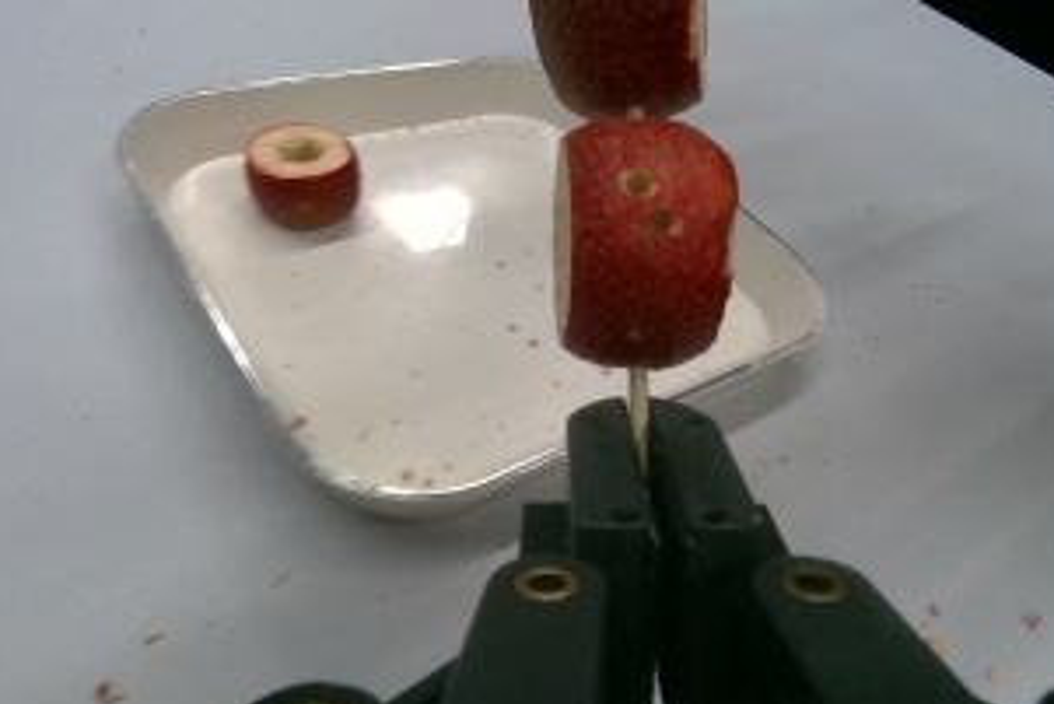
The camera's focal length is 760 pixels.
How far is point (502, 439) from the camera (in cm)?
17.2
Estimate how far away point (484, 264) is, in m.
0.21
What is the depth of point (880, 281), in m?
0.25
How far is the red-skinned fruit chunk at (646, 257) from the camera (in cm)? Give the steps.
Actual size ≈ 2.7 cm
Edge pixels: (646, 120), (646, 366)
Apparent size = 366 − 120 = 246 px
Distance from the camera = focal length × actual size / apparent size = 760 × 2.7 / 246 = 8.3 cm
